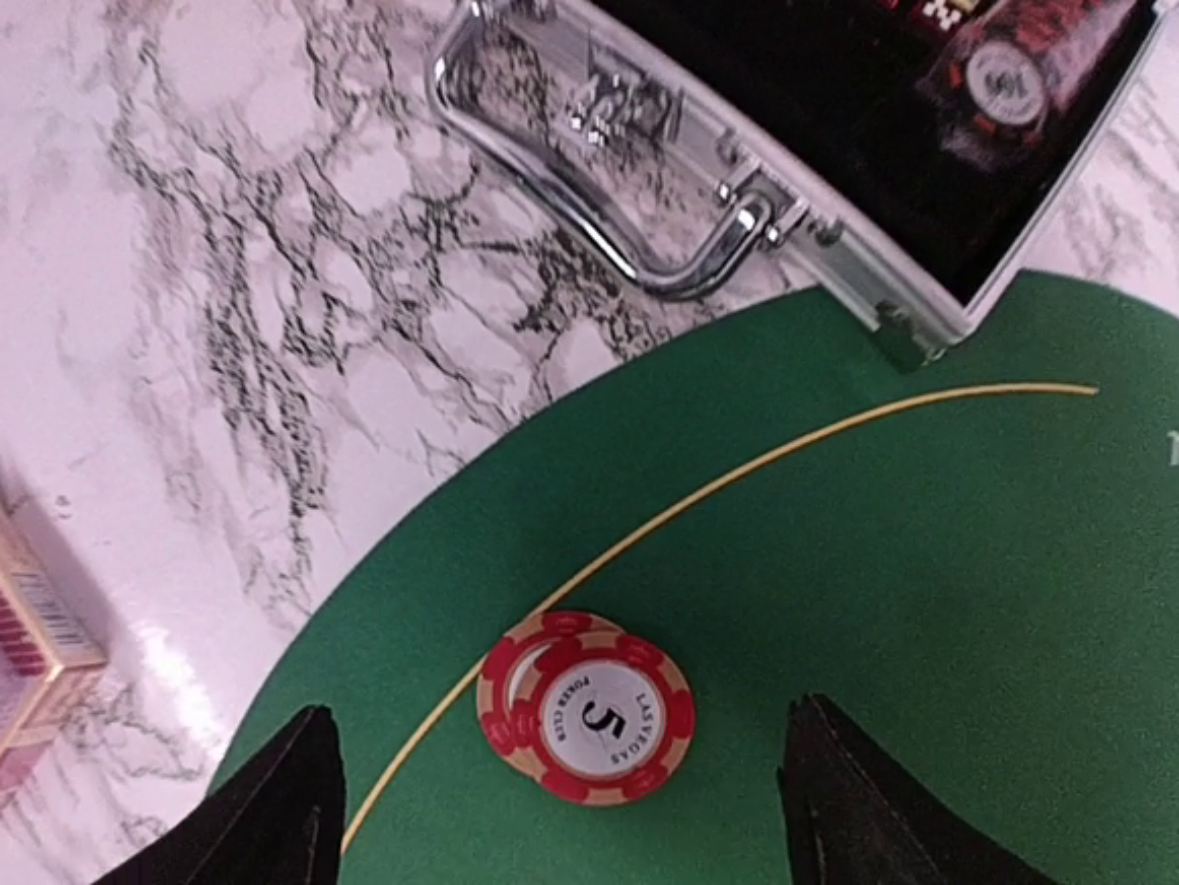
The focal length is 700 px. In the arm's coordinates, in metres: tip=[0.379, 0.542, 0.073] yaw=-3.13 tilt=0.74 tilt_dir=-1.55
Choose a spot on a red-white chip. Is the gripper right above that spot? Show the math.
Red-white chip: at (603, 713)
Spot straight below the gripper: (565, 699)
Gap right in the image ≈ 0.008 m
Gap up in the image ≈ -0.003 m
Image right, in the arm's axes = (cos(yaw), sin(yaw)) = (cos(-3.13), sin(-3.13)) = (-1.000, -0.012)
Image up, in the arm's axes = (-sin(yaw), cos(yaw)) = (0.012, -1.000)
Move = gap right × image right + gap up × image up = 0.008 × (-1.000, -0.012) + (-0.003) × (0.012, -1.000) = (-0.008, 0.003) m
Target = tip + move = (0.379, 0.542) + (-0.008, 0.003) = (0.371, 0.545) m
Distance to move = √((-0.008)² + 0.003²) = 0.009 m
Lined up (within 0.02 m)? 0.009 < 0.02, so yes
